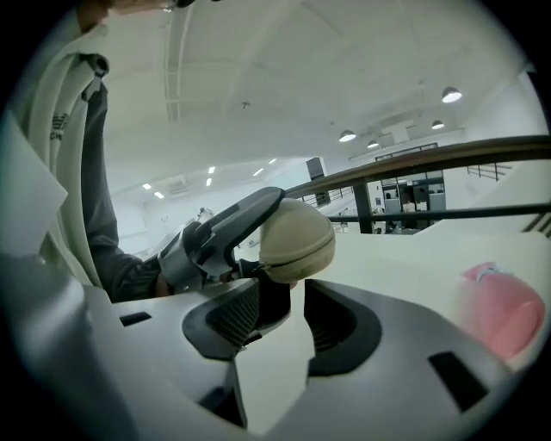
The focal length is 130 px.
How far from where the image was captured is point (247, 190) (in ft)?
18.43

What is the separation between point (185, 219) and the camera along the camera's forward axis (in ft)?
14.06

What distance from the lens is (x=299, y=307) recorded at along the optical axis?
0.23 meters

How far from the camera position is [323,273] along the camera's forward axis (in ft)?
1.02

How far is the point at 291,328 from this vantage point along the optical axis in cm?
18.4
